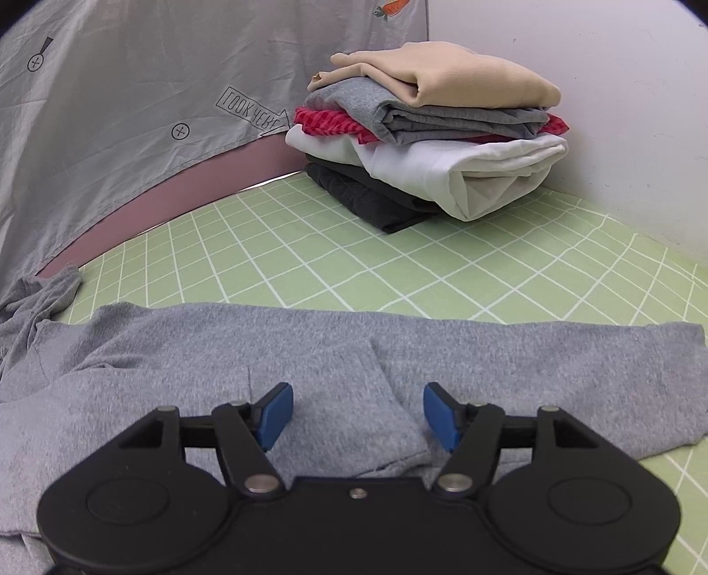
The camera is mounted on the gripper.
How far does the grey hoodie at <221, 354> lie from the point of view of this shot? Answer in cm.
21.4 centimetres
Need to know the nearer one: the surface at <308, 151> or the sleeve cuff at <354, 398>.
the sleeve cuff at <354, 398>
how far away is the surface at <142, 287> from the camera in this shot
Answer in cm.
30.0 centimetres
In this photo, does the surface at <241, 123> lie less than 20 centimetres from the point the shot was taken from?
no
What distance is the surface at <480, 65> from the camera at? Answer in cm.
21.8 centimetres
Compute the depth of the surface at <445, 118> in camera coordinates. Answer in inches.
9.6 inches
